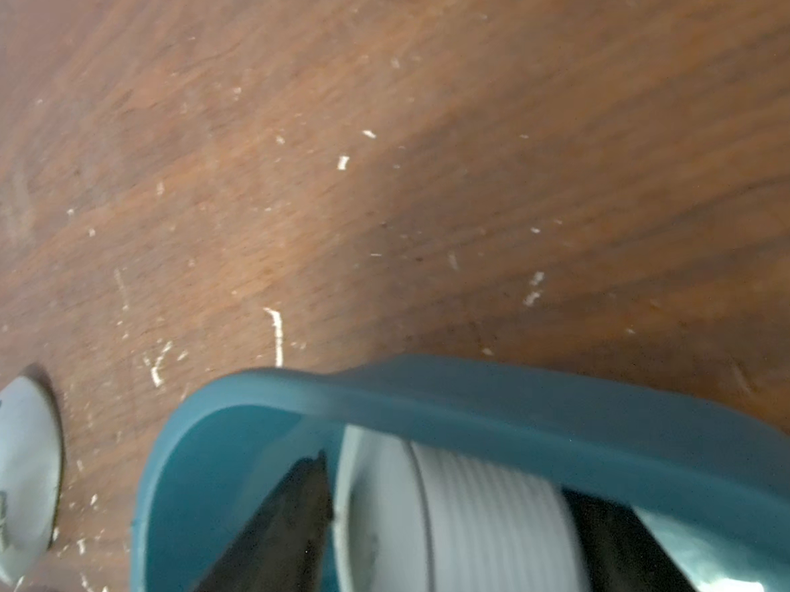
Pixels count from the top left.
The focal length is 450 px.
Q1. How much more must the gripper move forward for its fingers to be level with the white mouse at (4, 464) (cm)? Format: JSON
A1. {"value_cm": 9.8}

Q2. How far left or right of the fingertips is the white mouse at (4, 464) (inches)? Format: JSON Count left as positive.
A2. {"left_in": 9.1}

